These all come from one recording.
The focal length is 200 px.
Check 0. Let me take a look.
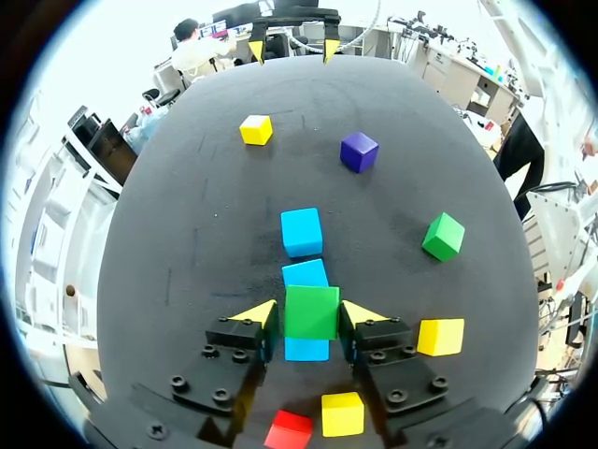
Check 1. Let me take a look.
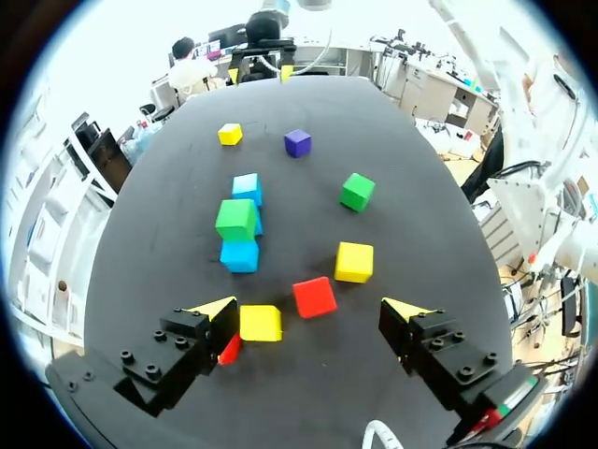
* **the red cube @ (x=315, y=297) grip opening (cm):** 3.3
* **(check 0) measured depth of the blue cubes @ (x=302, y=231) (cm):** 15.3
